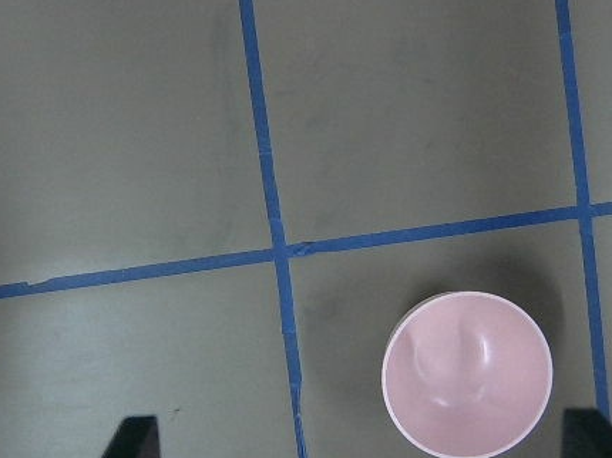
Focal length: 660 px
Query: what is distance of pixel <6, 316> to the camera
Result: The camera is 497 mm from pixel <6, 316>.
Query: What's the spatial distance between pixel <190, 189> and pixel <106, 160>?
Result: Approximately 65 mm.
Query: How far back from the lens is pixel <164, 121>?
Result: I'd estimate 484 mm.
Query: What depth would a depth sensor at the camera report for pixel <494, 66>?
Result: Somewhere near 489 mm.
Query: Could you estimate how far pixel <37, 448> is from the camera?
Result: Roughly 510 mm from the viewpoint.
